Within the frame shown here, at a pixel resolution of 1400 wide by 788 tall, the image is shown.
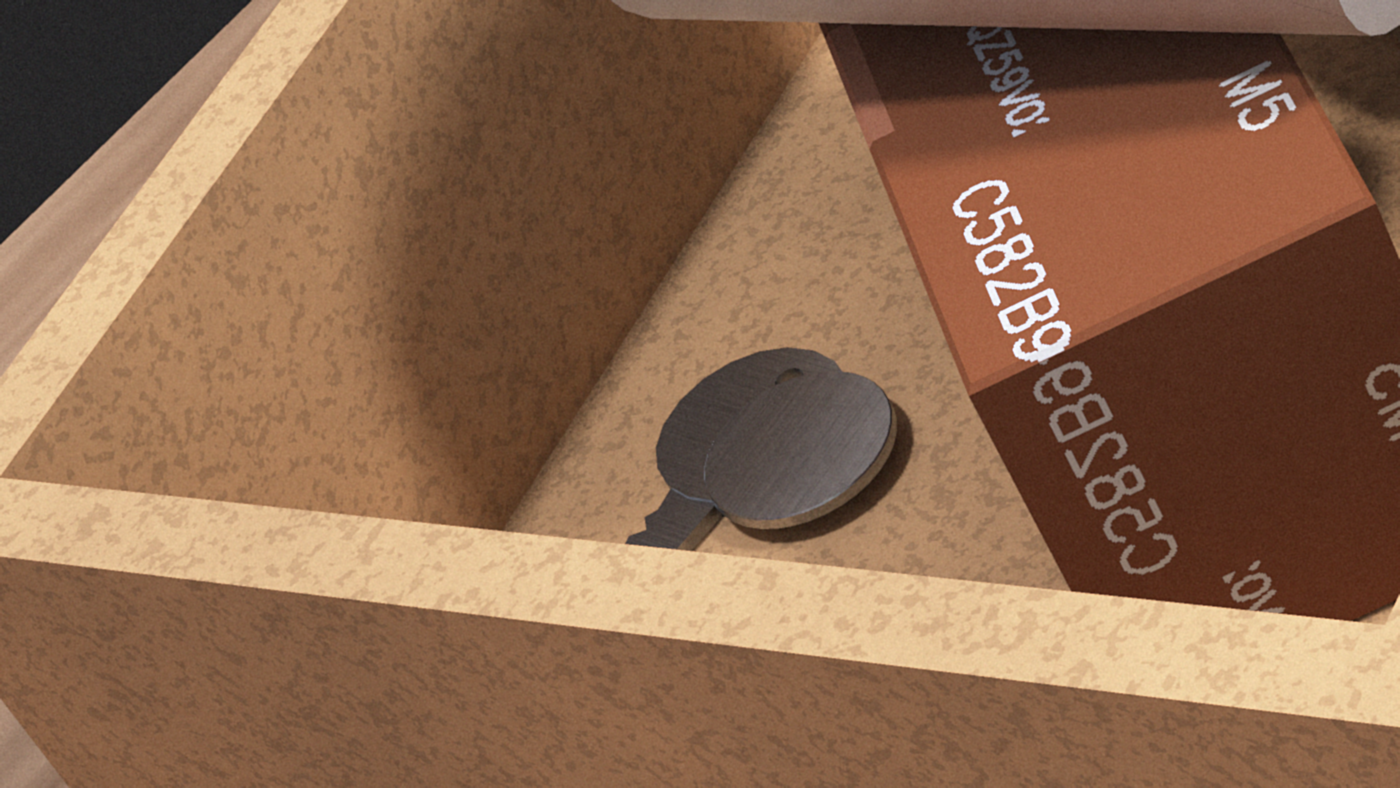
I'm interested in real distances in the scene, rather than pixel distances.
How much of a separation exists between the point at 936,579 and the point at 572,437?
16.4 centimetres

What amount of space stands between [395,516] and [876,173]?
87 mm

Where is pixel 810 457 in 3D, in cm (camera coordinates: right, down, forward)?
(1.4, 0.8, 54.1)

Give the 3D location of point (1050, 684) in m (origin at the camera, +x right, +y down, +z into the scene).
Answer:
(0.033, 0.027, 0.397)

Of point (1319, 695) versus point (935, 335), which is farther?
point (935, 335)

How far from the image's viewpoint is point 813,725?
0.42m

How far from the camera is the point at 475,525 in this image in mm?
560

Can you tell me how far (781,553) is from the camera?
1.767 ft

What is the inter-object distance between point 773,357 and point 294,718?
110mm

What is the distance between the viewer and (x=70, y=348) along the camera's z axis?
50.4 centimetres

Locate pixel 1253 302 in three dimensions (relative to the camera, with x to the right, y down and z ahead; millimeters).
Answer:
(59, -10, 458)

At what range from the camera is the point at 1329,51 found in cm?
56.5

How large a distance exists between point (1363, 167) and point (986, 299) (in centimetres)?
9.6

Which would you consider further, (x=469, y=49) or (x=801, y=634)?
(x=469, y=49)

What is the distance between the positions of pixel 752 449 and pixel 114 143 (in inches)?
6.83

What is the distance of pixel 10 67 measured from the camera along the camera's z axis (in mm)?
2487

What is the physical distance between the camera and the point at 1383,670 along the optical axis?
1.250ft

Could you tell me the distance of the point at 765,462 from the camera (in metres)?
0.54

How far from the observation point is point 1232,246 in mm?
457

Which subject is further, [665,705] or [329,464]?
[329,464]

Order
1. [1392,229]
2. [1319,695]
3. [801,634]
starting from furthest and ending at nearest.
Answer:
1. [1392,229]
2. [801,634]
3. [1319,695]

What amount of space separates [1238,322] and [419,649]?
0.09m

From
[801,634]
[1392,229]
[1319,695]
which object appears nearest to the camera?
[1319,695]
